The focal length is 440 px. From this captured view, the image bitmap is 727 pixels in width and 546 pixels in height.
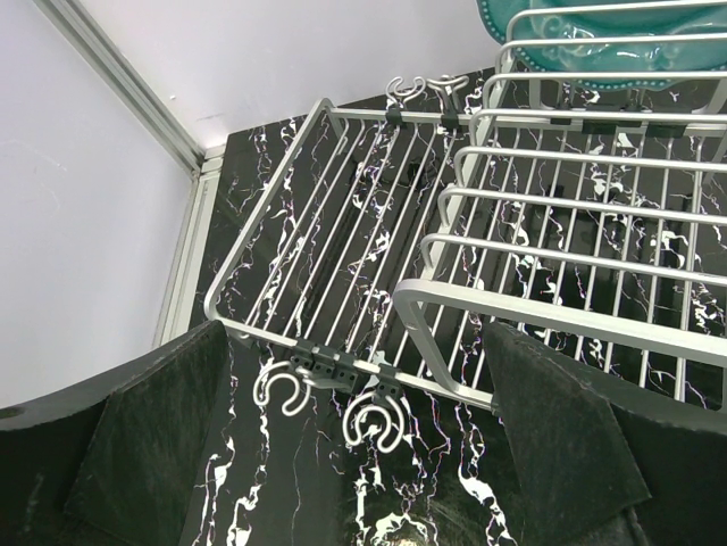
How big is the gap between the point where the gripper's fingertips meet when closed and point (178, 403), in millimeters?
61

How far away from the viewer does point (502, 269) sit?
455 millimetres

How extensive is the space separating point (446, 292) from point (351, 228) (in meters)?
0.35

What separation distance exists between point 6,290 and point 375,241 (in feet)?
1.23

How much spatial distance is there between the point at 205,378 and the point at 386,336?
0.34 m

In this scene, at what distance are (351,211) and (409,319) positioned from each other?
341 millimetres

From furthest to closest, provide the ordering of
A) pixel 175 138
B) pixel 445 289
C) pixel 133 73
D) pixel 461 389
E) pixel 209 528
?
1. pixel 175 138
2. pixel 133 73
3. pixel 209 528
4. pixel 461 389
5. pixel 445 289

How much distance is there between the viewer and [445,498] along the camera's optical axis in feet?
1.20

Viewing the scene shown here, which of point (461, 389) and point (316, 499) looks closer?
point (461, 389)

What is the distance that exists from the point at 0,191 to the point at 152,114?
0.858 ft

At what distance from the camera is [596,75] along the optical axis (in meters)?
0.29

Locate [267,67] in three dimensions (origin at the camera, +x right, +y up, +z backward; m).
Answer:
(-0.134, 0.287, -0.604)

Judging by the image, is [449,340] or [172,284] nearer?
[449,340]

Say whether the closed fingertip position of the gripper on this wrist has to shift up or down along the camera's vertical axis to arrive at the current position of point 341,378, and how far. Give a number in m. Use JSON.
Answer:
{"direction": "down", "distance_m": 0.071}

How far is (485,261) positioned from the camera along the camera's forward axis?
18.28 inches

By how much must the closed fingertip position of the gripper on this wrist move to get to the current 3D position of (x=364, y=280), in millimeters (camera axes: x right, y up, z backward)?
(1, 16, -346)

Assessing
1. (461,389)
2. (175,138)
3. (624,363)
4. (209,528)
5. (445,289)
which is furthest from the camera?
(175,138)

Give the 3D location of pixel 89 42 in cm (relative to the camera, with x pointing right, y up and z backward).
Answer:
(-34.0, 28.9, -53.9)

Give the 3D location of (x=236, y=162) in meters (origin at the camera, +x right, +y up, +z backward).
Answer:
(-0.192, 0.173, -0.663)

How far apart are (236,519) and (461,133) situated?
49.6 centimetres

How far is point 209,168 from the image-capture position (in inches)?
27.26

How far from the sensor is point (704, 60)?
280 mm

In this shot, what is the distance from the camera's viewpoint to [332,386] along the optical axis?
36.3 cm

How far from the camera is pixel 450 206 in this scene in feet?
0.84

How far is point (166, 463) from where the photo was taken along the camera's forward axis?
10.1 cm

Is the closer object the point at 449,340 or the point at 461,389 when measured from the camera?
the point at 461,389

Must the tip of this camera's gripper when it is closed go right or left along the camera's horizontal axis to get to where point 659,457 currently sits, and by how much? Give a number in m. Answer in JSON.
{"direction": "right", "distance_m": 0.045}
